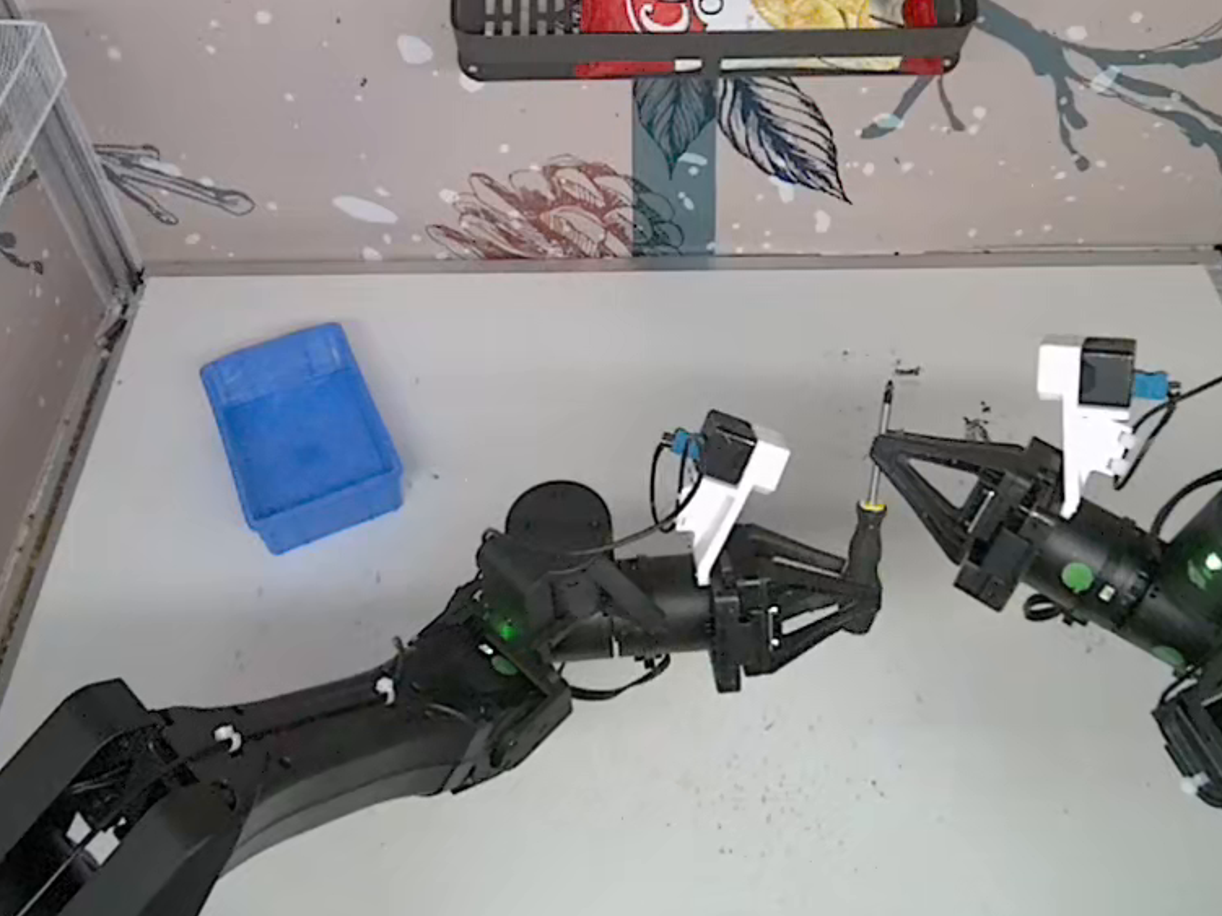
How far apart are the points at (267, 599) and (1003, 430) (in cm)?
67.2
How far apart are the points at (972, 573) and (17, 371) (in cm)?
97.6
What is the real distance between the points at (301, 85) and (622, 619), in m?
0.673
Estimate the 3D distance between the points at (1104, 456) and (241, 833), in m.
0.453
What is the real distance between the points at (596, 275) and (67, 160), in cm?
53.3
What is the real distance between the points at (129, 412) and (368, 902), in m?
0.527
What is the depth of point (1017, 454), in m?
0.650
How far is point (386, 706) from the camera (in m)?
0.576
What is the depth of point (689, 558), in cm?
69.0
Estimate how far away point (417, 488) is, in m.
1.069
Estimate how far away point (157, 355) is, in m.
1.171
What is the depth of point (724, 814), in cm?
87.4
